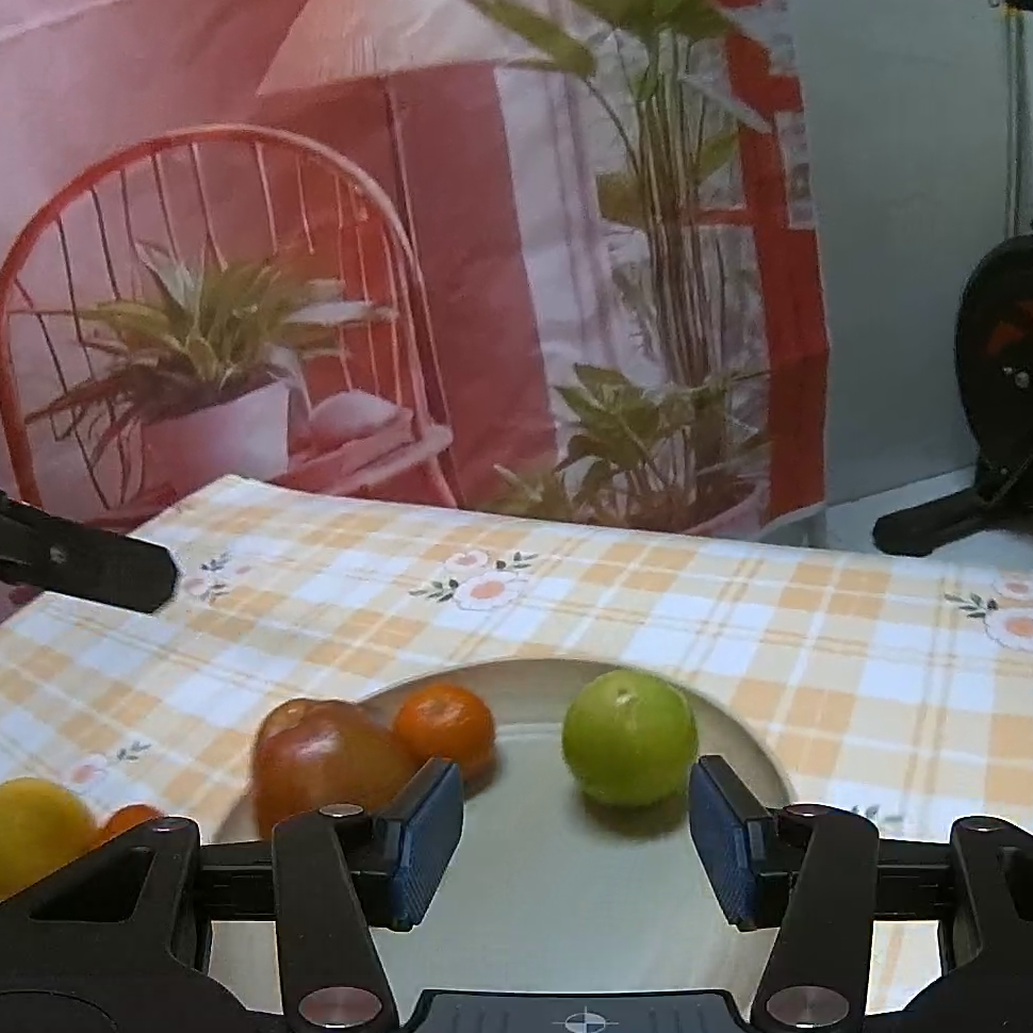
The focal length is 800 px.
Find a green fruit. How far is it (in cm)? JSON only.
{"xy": [629, 739], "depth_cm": 24.8}
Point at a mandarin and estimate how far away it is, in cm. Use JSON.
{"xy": [448, 725], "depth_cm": 27.9}
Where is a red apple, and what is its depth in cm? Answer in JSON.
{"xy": [326, 760], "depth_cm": 23.2}
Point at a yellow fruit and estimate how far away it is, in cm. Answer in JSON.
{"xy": [28, 830], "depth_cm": 23.0}
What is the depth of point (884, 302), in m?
1.297
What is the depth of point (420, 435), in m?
0.772
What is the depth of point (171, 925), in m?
0.065
